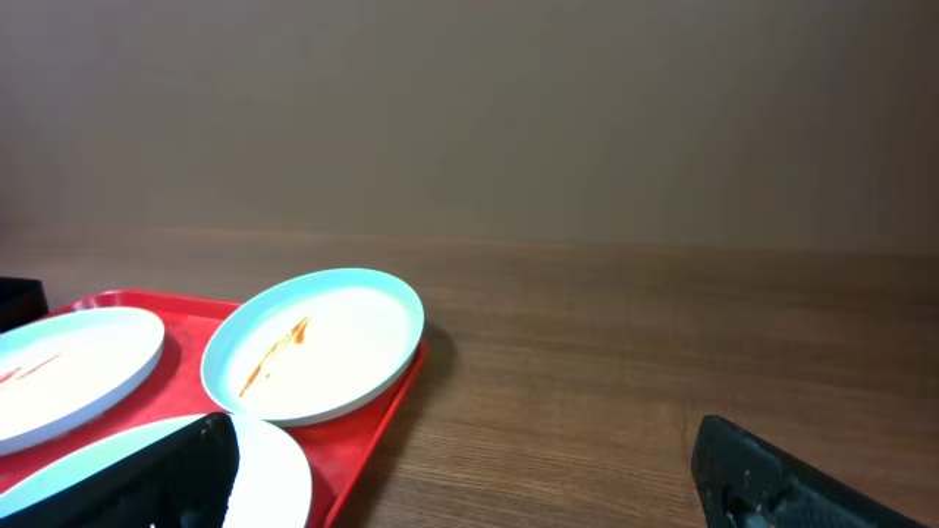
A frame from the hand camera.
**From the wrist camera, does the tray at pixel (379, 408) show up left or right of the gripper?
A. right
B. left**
B.

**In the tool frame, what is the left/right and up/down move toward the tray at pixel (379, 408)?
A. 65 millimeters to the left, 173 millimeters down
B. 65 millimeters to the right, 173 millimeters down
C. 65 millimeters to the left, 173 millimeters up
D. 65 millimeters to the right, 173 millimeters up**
A.

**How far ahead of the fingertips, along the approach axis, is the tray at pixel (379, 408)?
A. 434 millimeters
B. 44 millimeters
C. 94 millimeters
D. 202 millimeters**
D.

